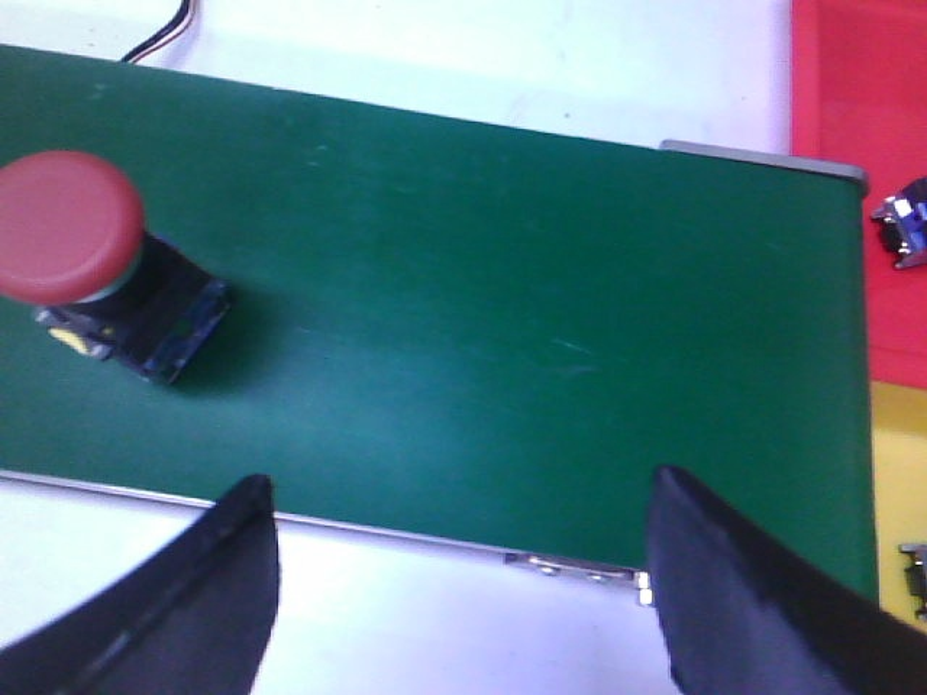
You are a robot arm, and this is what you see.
> Please estimate the fingertips' distance from the red tray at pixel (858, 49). Reply in plain English.
That's about 36.5 centimetres.
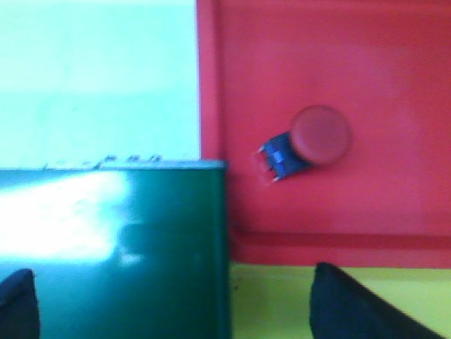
> Please estimate the fingertips' distance from the red button. Reply in plain English.
That's about 18.0 centimetres.
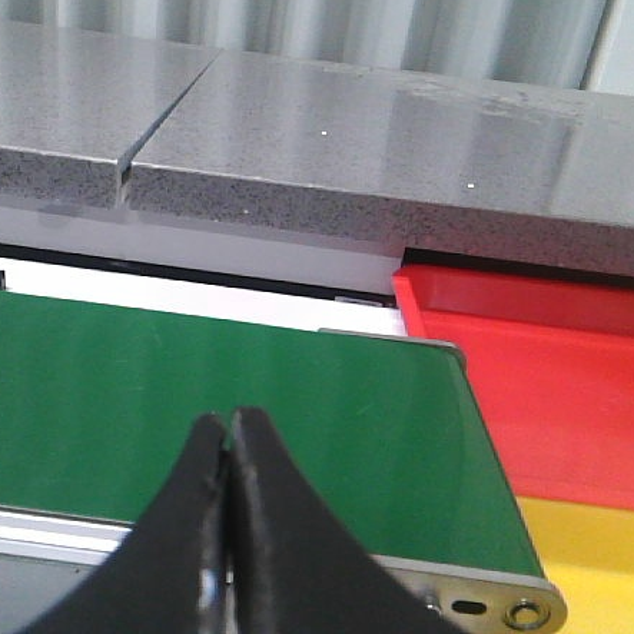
> Please estimate the fingertips' distance from the yellow tray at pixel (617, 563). Reply in plain English.
That's about 30.3 centimetres.
